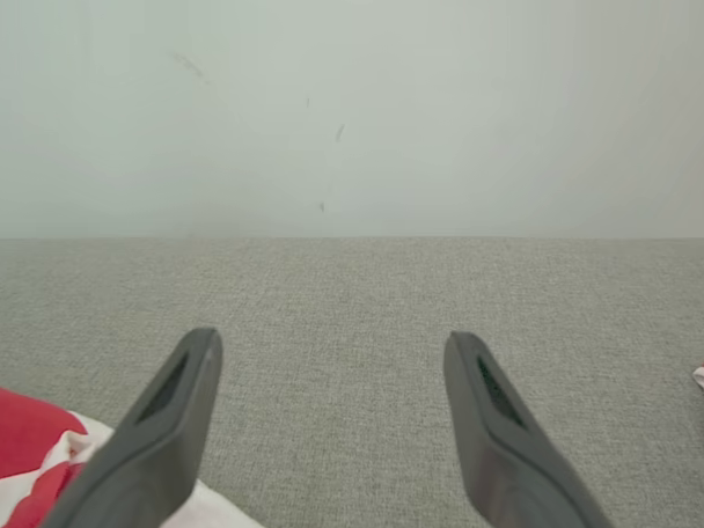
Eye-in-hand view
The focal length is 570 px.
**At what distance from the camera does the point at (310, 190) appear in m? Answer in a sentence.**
Looking through the camera, the point at (310, 190) is about 0.690 metres away.

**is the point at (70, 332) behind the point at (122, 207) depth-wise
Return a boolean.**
False

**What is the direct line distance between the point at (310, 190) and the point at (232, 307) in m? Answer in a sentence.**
Measured in 3D, the distance from the point at (310, 190) to the point at (232, 307) is 0.373 metres.

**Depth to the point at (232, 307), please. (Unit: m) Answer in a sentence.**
The depth of the point at (232, 307) is 0.336 metres.

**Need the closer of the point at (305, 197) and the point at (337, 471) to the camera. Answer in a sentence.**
The point at (305, 197) and the point at (337, 471) differ in depth, and the closer of them is the point at (337, 471).

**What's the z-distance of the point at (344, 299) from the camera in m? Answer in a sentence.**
The z-distance from the camera to the point at (344, 299) is 0.341 metres.

